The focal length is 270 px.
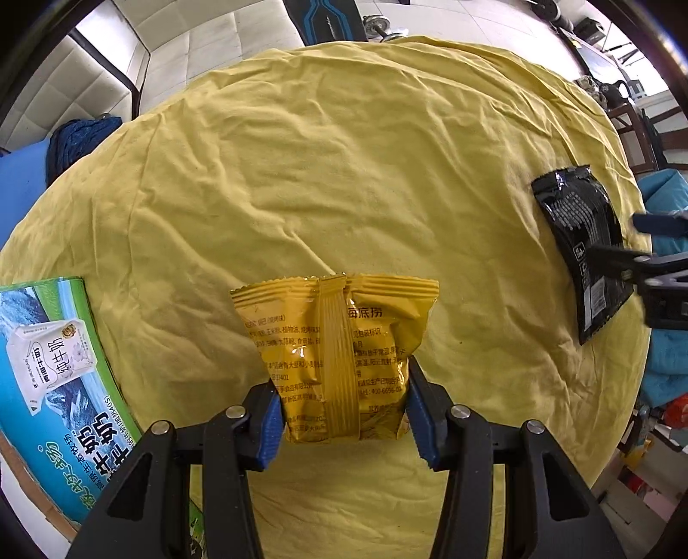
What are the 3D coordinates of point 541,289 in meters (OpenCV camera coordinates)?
(0.121, -0.003, 0.131)

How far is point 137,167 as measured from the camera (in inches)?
3.96

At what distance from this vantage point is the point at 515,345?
0.446ft

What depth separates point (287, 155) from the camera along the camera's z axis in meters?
0.11

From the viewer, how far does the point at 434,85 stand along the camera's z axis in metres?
0.11

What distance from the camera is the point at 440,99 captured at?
4.45 inches

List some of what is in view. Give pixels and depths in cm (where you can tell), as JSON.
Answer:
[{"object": "yellow snack packet", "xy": [335, 352], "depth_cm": 8.9}, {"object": "black packet", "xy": [579, 241]}, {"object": "yellow wrinkled cloth", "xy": [344, 173], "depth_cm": 11.8}]

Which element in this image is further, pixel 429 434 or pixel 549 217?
pixel 549 217

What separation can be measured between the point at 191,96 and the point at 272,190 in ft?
0.29

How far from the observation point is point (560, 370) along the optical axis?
13.9 centimetres

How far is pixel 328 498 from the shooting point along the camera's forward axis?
151 mm

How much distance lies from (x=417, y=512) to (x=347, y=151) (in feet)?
0.86

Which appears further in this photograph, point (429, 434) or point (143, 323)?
point (143, 323)

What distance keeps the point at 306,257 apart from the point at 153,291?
89 millimetres

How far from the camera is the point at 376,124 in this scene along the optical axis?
11.5cm

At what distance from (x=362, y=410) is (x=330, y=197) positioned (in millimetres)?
94

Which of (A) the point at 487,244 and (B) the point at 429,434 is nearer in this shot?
(B) the point at 429,434

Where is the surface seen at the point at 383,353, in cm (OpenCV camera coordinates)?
(1.3, 2.1, 9.0)
